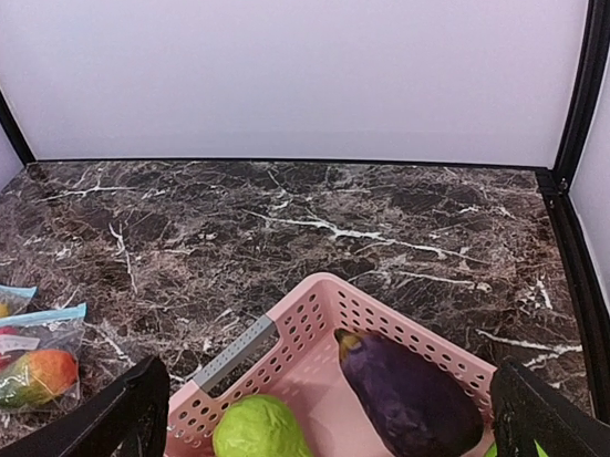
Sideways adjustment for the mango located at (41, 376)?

29.7 centimeters left.

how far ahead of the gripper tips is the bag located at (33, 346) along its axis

Around 13.8 centimeters forward.

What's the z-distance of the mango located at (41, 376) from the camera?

I'd estimate 28.0 centimeters.

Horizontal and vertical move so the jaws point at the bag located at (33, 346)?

Needs 32.5 centimeters left and 19.7 centimeters down to point at the bag located at (33, 346).

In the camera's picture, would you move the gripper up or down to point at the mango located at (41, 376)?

Down, in the image.

